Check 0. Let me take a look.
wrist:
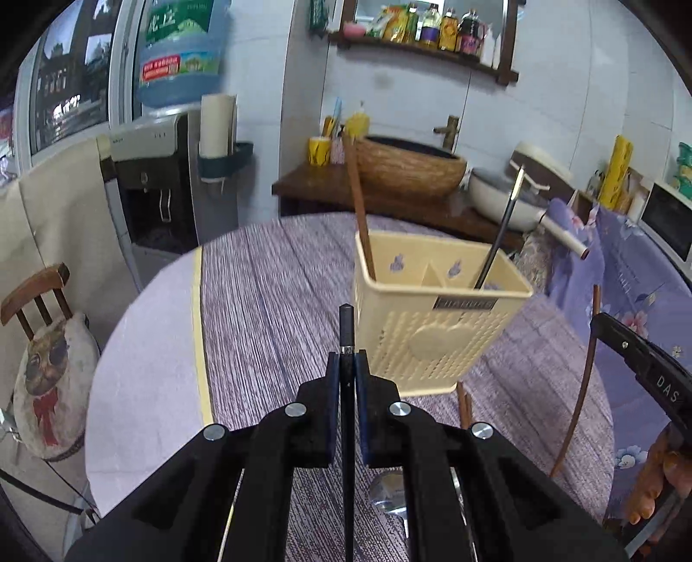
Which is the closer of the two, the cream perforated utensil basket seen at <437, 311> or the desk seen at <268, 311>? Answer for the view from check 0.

cream perforated utensil basket

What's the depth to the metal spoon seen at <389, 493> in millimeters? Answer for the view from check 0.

184

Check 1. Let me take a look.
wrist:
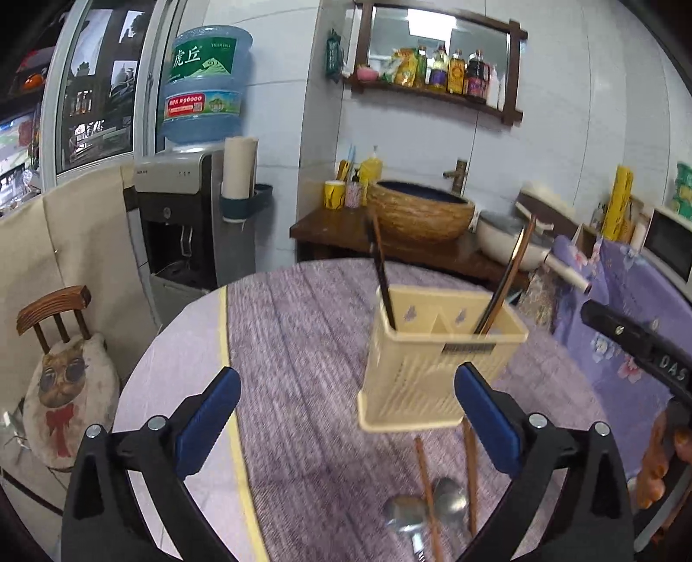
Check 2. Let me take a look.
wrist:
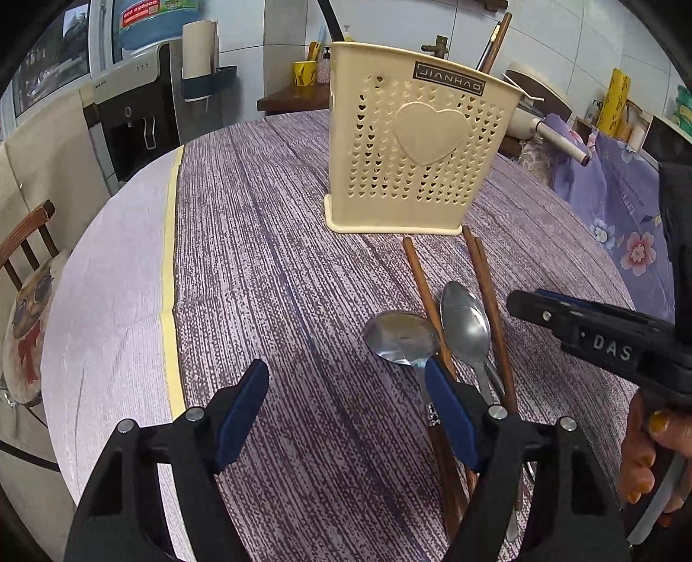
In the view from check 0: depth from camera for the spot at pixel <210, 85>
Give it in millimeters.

522

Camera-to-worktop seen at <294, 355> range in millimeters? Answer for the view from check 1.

364

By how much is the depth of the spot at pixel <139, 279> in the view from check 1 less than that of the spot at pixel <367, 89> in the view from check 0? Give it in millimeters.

125

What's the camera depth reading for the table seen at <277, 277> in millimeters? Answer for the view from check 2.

188

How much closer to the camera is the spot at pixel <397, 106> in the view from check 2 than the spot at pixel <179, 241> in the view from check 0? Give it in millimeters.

546

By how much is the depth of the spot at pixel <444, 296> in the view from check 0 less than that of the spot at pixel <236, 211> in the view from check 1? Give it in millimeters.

489

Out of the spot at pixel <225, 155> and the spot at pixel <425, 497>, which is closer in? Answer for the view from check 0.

spot at pixel <425, 497>

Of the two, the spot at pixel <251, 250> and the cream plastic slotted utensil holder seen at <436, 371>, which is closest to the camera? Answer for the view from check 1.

cream plastic slotted utensil holder seen at <436, 371>

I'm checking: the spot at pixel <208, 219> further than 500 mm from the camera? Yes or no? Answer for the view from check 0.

Yes

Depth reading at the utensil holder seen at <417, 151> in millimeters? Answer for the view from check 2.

168

